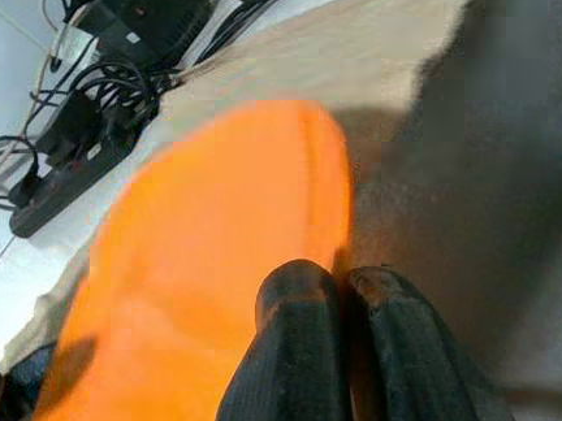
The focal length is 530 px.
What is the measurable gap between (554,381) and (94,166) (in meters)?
0.491

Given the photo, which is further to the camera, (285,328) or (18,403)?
(18,403)

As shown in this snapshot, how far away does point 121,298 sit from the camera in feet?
0.826

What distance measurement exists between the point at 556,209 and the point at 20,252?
2.076ft

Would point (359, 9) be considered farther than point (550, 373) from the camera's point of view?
Yes

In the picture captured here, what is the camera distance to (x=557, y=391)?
260mm

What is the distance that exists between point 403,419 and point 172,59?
2.072ft

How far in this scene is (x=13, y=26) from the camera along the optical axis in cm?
75.3

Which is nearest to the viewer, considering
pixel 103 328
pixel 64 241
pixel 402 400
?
pixel 402 400

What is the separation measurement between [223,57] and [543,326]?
352 millimetres

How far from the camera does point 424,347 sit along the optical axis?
0.066 meters

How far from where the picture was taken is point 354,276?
0.092 meters

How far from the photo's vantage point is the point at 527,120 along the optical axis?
0.909 feet

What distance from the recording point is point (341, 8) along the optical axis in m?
0.378

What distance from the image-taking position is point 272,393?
0.197 feet

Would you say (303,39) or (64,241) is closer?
(303,39)

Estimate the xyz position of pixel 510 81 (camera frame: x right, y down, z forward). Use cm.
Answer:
(11.8, -6.6, 26.6)

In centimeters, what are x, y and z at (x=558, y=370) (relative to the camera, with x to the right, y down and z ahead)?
(14.7, 8.5, 26.6)

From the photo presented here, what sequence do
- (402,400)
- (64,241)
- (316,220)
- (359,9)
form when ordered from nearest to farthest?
(402,400), (316,220), (359,9), (64,241)

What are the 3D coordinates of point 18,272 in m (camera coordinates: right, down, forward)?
(-0.318, 0.075, 0.637)

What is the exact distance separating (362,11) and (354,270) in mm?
291

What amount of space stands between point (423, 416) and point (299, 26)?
0.391m

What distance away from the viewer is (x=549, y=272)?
28.8 centimetres
